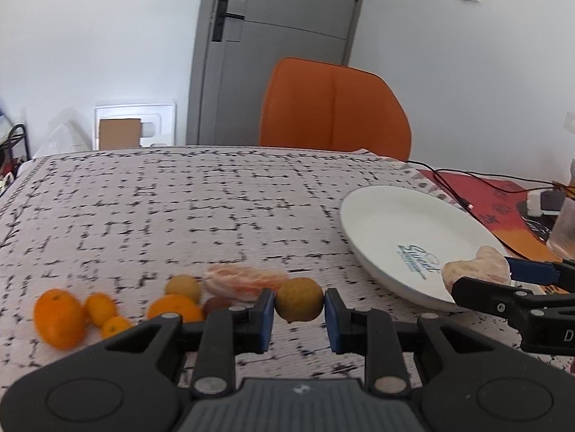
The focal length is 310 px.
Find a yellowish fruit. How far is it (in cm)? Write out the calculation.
Pixel: (300, 298)
Opposite edges: (299, 277), (299, 321)
Size in pixels = 321 - 277 = 44 px
Actual size: about 2.1 cm
Depth = focal length * actual size / size in pixels = 310 * 2.1 / 44 = 14.8 cm
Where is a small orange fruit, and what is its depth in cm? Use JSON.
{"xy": [99, 305], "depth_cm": 16.8}
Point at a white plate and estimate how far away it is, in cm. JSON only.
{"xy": [401, 232], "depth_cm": 34.3}
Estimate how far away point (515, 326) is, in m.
0.122
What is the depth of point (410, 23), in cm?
111.6
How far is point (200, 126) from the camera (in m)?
1.543
